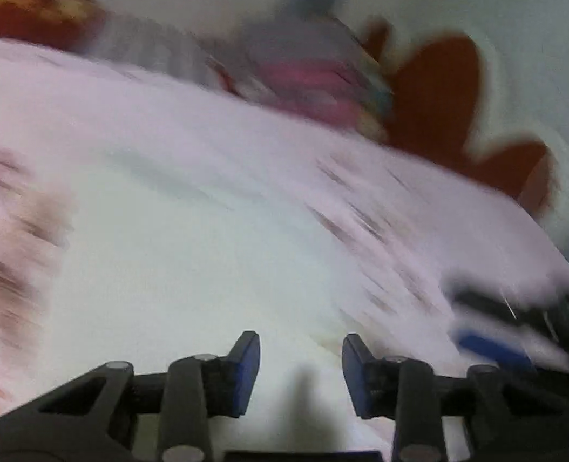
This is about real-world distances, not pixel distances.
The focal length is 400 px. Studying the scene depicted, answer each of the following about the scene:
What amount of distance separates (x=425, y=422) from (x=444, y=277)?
42.7cm

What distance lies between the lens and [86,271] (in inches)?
9.34

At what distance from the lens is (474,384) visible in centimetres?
8.5

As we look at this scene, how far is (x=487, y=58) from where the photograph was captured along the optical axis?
46.47 inches

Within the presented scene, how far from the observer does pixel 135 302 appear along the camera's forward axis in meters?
0.240

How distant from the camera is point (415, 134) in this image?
143.4 centimetres

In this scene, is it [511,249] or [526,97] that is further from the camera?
[526,97]

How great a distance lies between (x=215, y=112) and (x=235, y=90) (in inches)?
35.62

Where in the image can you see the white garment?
(183, 245)

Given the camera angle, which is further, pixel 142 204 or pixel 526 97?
pixel 526 97

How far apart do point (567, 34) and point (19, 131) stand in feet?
4.775

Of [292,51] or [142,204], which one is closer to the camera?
[142,204]

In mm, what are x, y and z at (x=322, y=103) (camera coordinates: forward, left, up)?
(1353, -127, 447)

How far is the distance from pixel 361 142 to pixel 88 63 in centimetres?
44.9

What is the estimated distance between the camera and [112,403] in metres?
0.075

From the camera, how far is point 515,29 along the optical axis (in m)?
1.150

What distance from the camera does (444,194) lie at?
0.685 m

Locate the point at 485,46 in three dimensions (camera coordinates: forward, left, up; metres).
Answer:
(1.197, -0.705, 0.669)
